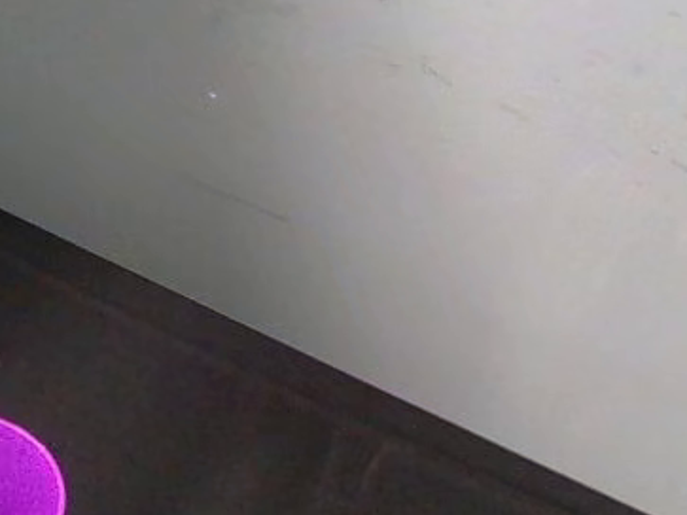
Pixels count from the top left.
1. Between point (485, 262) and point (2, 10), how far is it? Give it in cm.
That's roughly 54.4 cm.
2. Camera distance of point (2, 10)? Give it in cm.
About 75.3 cm from the camera.
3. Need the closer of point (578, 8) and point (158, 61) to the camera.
Point (578, 8) is in front.
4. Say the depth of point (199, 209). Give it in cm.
Approximately 76.1 cm.
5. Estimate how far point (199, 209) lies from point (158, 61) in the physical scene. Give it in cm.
It comes to 14.9 cm.
